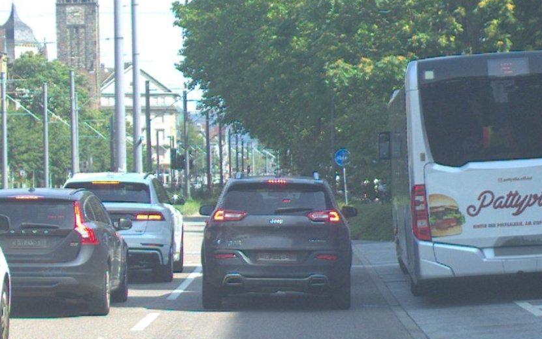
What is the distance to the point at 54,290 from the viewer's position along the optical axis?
83.5ft

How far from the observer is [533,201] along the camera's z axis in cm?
2689

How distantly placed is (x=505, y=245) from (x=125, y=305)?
4635 mm

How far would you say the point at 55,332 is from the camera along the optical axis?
2278 cm

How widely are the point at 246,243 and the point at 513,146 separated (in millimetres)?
3409

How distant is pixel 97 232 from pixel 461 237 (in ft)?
14.8

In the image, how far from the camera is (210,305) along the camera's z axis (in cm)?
2797

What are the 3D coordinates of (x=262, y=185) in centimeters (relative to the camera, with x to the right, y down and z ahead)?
(-10, 20, 2716)

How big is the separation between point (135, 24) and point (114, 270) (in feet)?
133

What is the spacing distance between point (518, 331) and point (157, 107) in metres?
53.6

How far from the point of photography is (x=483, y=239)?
26.9m

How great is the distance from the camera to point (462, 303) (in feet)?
89.7

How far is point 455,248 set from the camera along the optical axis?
88.3 feet

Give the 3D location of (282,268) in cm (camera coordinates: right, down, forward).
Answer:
(14, 117, 2676)

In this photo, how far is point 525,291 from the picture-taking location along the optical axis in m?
29.5

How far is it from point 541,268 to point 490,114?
1.93 meters

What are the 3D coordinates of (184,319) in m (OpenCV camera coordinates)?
(-0.98, 1.68, 25.38)

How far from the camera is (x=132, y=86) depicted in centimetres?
6567
